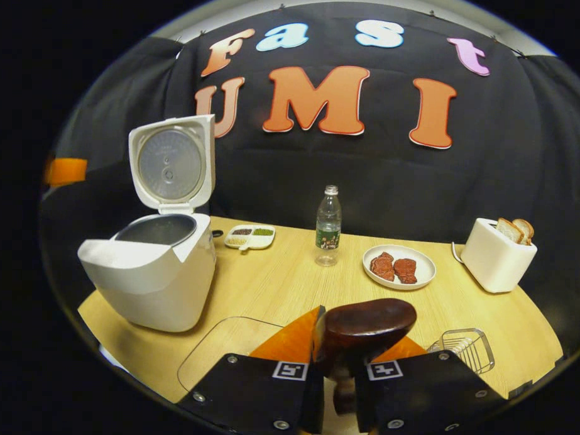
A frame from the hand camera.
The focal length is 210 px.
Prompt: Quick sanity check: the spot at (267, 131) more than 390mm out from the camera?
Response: yes

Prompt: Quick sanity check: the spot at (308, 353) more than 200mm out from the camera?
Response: no

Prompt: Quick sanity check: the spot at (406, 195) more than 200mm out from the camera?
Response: yes

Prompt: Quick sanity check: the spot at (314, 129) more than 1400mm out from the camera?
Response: no

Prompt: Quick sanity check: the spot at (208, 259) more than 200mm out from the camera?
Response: yes

